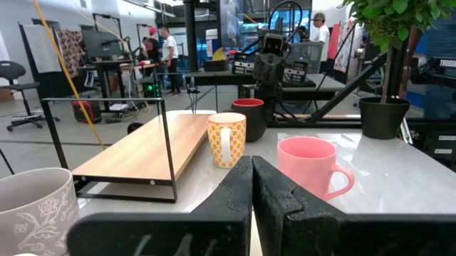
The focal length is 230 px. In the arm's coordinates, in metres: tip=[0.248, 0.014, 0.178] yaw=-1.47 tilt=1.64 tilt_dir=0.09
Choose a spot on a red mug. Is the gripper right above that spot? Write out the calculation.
Red mug: pixel (296, 167)
Going straight down, the gripper lands: below the image
Gap right in the image ≈ 0.083 m
Gap up in the image ≈ 0.207 m
Image right, in the arm's axes = (cos(yaw), sin(yaw)) = (cos(-1.47), sin(-1.47)) = (0.101, -0.995)
Image up, in the arm's axes = (-sin(yaw), cos(yaw)) = (0.995, 0.101)
Move = gap right × image right + gap up × image up = 0.083 × (0.101, -0.995) + 0.207 × (0.995, 0.101) = (0.214, -0.062) m
Target = tip + move = (0.248, 0.014) + (0.214, -0.062) = (0.462, -0.048) m
Distance to move = √(0.214² + (-0.062)²) = 0.223 m
Lined up (within 0.02 m)? 0.223 ≥ 0.02, so no
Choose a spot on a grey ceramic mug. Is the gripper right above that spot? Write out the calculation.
Grey ceramic mug: pixel (38, 203)
Going straight down, the gripper lands: below the image
Gap right in the image ≈ -0.233 m
Gap up in the image ≈ 0.128 m
Image right, in the arm's axes = (cos(yaw), sin(yaw)) = (cos(-1.47), sin(-1.47)) = (0.101, -0.995)
Image up, in the arm's axes = (-sin(yaw), cos(yaw)) = (0.995, 0.101)
Move = gap right × image right + gap up × image up = -0.233 × (0.101, -0.995) + 0.128 × (0.995, 0.101) = (0.104, 0.245) m
Target = tip + move = (0.248, 0.014) + (0.104, 0.245) = (0.352, 0.259) m
Distance to move = √(0.104² + 0.245²) = 0.266 m
Lined up (within 0.02 m)? 0.266 ≥ 0.02, so no
